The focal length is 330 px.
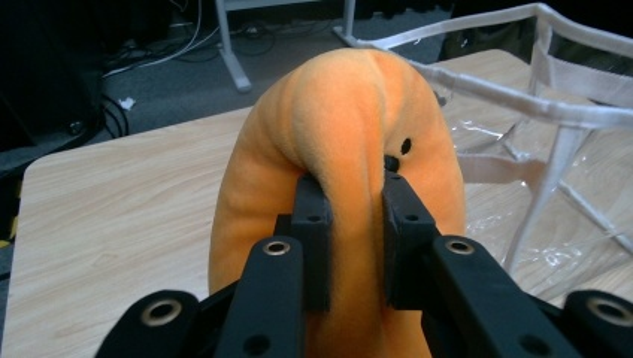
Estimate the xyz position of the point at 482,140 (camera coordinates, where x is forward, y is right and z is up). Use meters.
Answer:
(0.451, 0.232, 0.054)

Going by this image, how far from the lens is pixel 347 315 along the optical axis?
8.5 cm

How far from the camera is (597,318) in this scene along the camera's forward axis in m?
0.055

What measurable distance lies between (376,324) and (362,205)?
0.032m

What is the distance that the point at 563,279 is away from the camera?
0.320 meters

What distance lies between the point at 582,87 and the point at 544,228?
0.500 feet

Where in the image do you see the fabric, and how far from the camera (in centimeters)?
[351, 149], 8.9 centimeters

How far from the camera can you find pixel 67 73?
1.165 meters

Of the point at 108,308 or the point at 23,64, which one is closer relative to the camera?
the point at 108,308

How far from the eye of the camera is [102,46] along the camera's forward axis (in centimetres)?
167.8

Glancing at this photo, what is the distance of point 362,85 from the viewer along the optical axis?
0.310 feet

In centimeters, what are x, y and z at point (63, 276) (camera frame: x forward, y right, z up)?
(29.7, -23.4, -9.0)

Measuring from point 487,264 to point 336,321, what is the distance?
0.132 ft

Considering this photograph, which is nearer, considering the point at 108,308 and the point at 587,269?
the point at 108,308

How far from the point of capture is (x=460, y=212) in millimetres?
133

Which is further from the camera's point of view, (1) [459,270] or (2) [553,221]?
(2) [553,221]

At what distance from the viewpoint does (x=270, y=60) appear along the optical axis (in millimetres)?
1774

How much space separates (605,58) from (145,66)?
1858 mm
